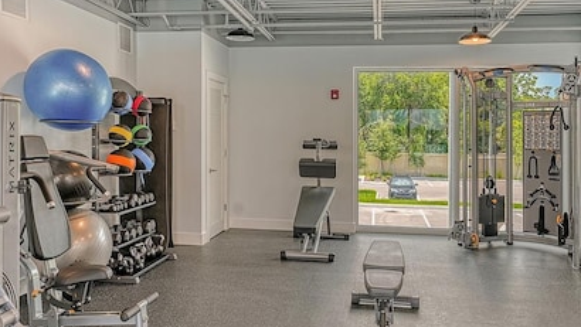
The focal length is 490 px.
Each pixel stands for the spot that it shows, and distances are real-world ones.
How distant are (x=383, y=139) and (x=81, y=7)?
460cm

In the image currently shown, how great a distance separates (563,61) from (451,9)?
196 cm

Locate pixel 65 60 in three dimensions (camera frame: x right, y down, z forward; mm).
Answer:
(-1798, -834, 3989)

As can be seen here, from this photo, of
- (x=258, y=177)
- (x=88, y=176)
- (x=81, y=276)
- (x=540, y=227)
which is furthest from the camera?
(x=258, y=177)

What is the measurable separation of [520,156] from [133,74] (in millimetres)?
5374

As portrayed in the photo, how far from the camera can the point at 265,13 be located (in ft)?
22.4

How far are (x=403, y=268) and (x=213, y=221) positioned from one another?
407 centimetres

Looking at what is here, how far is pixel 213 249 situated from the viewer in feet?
21.2

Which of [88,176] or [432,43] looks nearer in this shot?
[88,176]

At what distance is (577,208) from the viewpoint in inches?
222

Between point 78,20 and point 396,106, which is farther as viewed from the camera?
point 396,106

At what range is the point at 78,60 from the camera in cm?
405

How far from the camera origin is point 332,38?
747 centimetres

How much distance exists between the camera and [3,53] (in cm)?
427

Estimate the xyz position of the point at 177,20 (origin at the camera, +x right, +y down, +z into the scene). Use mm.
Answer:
(-1495, -1910, 6528)

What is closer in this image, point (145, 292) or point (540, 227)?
point (145, 292)

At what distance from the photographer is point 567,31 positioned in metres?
6.94

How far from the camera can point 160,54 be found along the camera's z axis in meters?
6.58

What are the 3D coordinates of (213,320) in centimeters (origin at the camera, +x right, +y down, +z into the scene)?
(-62, 127, 410)

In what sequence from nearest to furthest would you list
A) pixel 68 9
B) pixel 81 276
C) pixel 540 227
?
pixel 81 276 → pixel 68 9 → pixel 540 227

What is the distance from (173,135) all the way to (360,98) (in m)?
2.93

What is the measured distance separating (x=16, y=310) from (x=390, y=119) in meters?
6.50

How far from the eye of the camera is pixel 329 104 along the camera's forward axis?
7.53 meters
